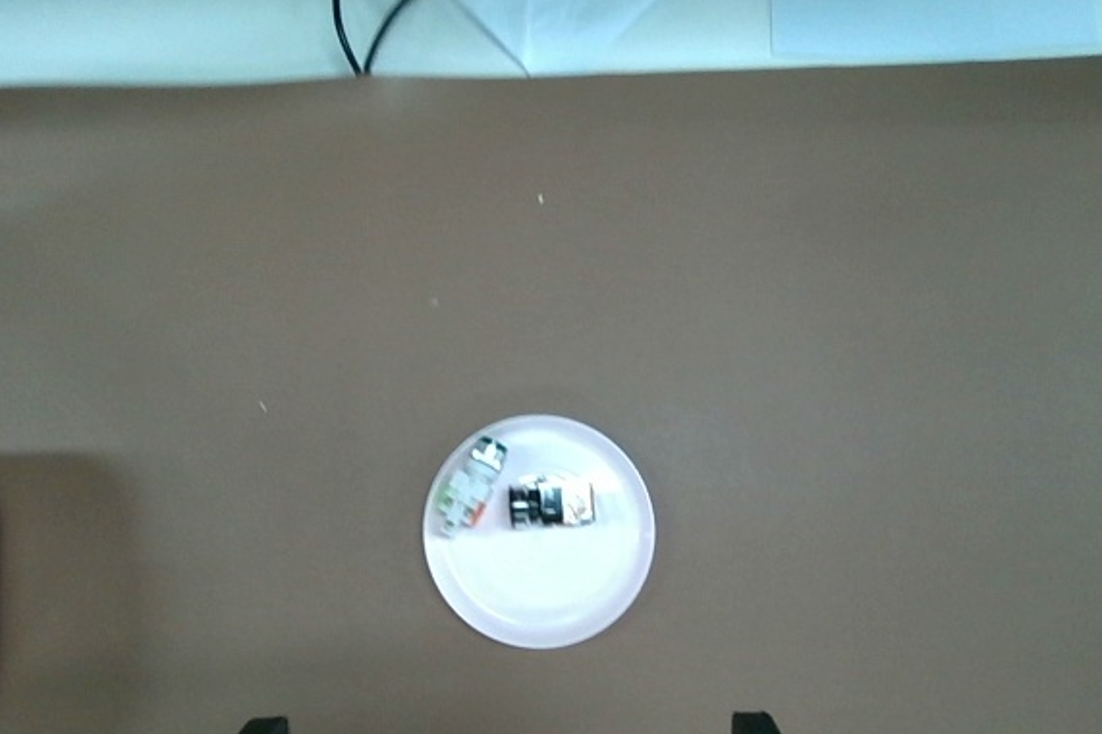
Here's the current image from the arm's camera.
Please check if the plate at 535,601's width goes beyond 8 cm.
yes
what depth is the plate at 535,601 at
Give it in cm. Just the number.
60.7
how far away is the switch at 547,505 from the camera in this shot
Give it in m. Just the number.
0.612
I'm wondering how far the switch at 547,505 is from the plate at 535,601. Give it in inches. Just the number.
3.1
